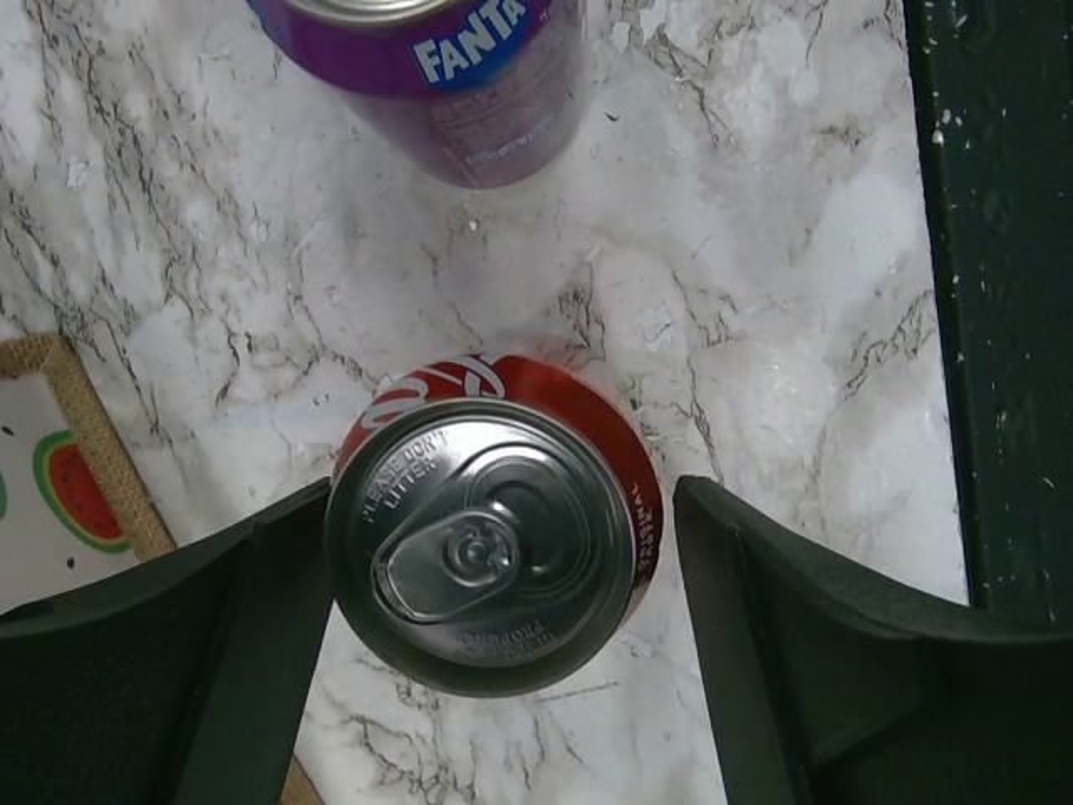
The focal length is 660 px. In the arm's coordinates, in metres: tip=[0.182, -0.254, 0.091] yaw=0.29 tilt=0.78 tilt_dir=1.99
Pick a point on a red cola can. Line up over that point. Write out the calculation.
Red cola can: at (493, 532)
Going straight down, the gripper lands at: (510, 493)
Offset right in the picture ≈ 0.004 m
Offset up in the picture ≈ 0.002 m
Picture right, in the arm's axes = (cos(yaw), sin(yaw)) = (cos(0.29), sin(0.29)) = (0.958, 0.286)
Picture up, in the arm's axes = (-sin(yaw), cos(yaw)) = (-0.286, 0.958)
Move = offset right · picture right + offset up · picture up = 0.004 · (0.958, 0.286) + 0.002 · (-0.286, 0.958) = (0.003, 0.003) m
New position = tip + move = (0.182, -0.254) + (0.003, 0.003) = (0.185, -0.251) m
Distance to move = √(0.003² + 0.003²) = 0.004 m
Lined up already (within 0.02 m)? 0.004 < 0.02, so yes
